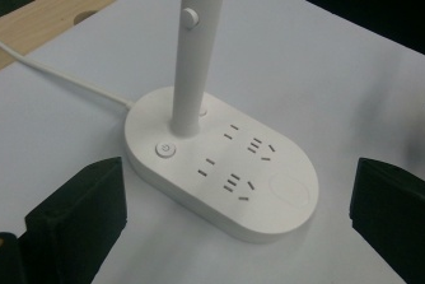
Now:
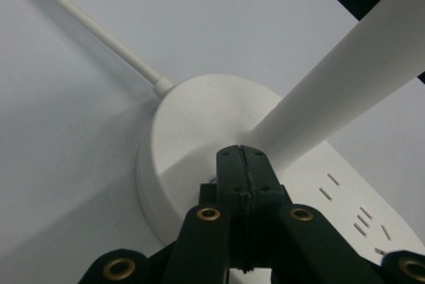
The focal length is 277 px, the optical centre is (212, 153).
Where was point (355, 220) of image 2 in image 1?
[248, 146]
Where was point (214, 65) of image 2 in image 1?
[164, 78]
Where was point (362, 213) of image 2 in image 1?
[254, 141]
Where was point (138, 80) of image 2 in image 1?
[119, 105]
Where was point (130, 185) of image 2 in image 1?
[126, 160]
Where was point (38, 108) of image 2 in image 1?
[74, 136]
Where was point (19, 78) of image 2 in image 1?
[61, 124]
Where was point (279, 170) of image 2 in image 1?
[194, 131]
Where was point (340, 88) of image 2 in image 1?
[183, 91]
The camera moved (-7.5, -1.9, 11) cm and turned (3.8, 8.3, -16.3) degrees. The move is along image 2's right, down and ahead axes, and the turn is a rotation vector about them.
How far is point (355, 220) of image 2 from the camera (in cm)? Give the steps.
In image 1: (248, 146)
Lens distortion: small
Corrected for the turn = (248, 146) rotated by (-3.8, -8.3, 16.3) degrees = (206, 169)
Disparity in x = 206 - 355 = -149 px
Pixels from centre = 206 - 212 = -6 px
Depth = (focal length * move right - pixels from centre * move ahead) / disparity = (277 * (-7.5) - (-6) * 11) / (-149) = (-2077.5 - (-66)) / (-149) = -2011.5 / (-149) = 13.5 cm
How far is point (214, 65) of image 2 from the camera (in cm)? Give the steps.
In image 1: (164, 78)
Lens distortion: small
Corrected for the turn = (164, 78) rotated by (-3.8, -8.3, 16.3) degrees = (144, 79)
Disparity in x = 144 - 214 = -70 px
Pixels from centre = 144 - 212 = -68 px
Depth = (focal length * move right - pixels from centre * move ahead) / disparity = (277 * (-7.5) - (-68) * 11) / (-70) = (-2077.5 - (-748)) / (-70) = -1329.5 / (-70) = 19.0 cm
